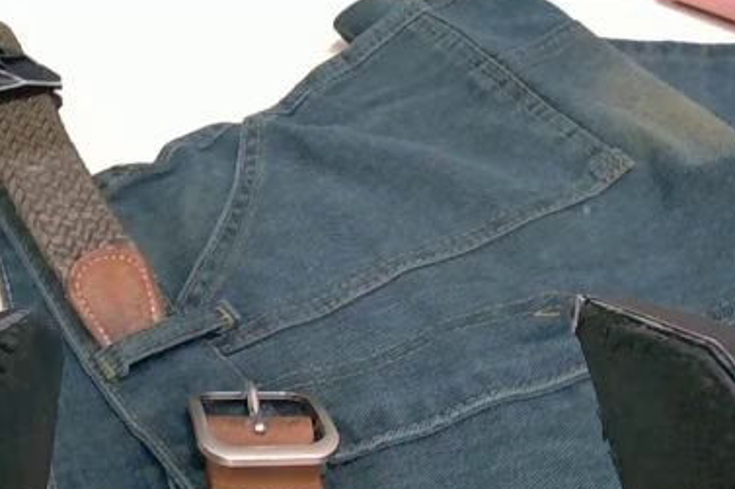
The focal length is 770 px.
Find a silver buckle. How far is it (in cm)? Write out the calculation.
Position in the image: (310, 454)
Opposite edges: (193, 425), (334, 425)
Size in pixels = 334 - 193 = 141 px
Real size ~ 4.1 cm
Distance from the camera = focal length * real size / size in pixels = 770 * 4.1 / 141 = 22.4 cm
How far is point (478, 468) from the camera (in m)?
0.230
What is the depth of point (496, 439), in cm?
23.7
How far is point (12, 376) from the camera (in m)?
0.081
